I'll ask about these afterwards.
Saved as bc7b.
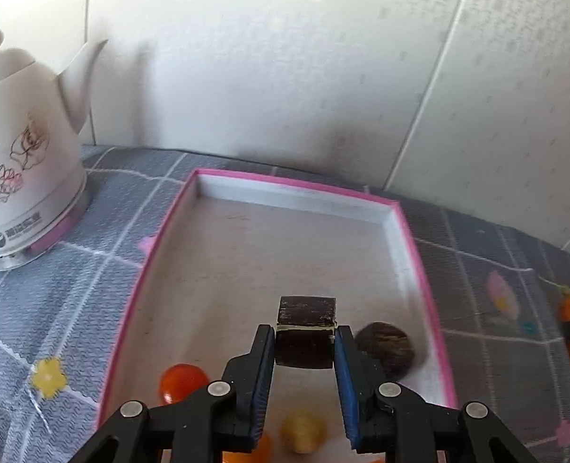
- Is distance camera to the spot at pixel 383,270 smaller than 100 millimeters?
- No
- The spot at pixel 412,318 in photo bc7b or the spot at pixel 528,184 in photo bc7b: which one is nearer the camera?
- The spot at pixel 412,318 in photo bc7b
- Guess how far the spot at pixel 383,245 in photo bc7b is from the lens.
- Roughly 251 millimeters
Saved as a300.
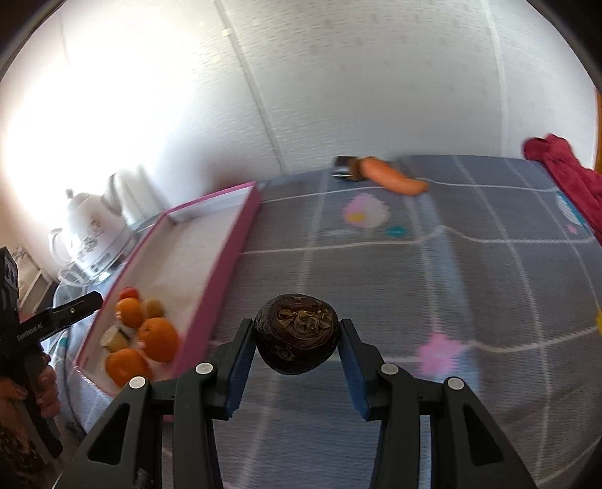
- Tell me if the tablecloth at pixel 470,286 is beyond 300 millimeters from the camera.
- No
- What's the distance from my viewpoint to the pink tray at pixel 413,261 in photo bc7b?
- Roughly 206 millimeters
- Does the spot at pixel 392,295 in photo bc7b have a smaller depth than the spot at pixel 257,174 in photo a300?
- Yes
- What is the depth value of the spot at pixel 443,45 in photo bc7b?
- Roughly 212 millimeters
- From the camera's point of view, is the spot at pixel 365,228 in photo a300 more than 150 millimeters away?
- Yes
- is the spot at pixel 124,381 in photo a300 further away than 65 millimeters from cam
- Yes
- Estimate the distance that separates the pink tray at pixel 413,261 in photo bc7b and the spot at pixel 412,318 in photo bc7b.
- Roughly 44 millimeters
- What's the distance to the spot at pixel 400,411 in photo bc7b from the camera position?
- Roughly 62 millimeters
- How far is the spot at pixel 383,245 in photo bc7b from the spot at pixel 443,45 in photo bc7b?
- Roughly 216 millimeters
